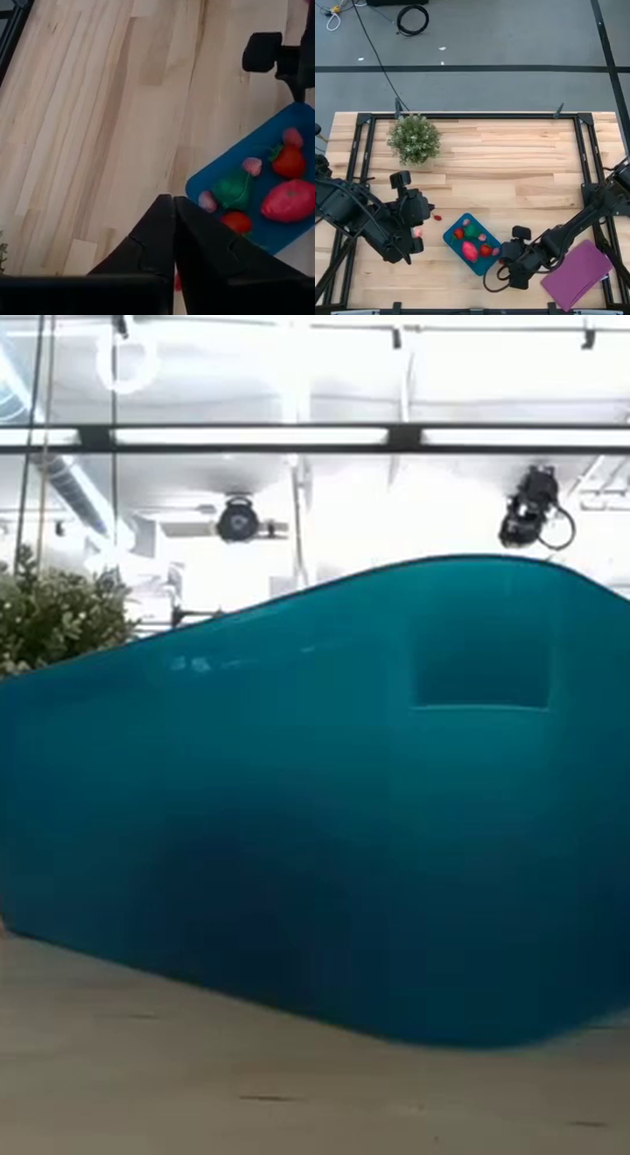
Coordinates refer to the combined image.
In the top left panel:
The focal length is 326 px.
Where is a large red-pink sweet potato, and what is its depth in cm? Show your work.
Location: (291, 200)
Edge pixels: (270, 191), (312, 213)
Size in pixels = sqrt((312 - 270)^2 + (213 - 191)^2) = 47 px
Real size ≈ 5.4 cm
Distance from the camera = focal length * real size / size in pixels = 326 * 5.4 / 47 = 37.5 cm
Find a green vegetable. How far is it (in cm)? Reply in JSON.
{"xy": [232, 190], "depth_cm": 40.7}
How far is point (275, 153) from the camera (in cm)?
43.4
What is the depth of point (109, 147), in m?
0.532
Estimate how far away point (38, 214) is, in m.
0.523
